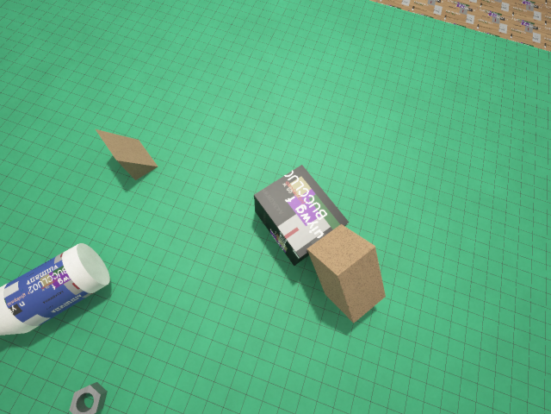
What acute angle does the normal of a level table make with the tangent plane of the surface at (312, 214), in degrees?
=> 90
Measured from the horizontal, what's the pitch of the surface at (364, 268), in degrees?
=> 50
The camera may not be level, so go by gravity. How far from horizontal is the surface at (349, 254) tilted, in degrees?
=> 40
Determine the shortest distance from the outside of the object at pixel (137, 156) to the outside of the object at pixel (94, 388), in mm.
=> 229
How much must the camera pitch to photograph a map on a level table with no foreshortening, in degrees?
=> 20
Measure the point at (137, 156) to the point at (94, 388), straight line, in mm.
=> 255
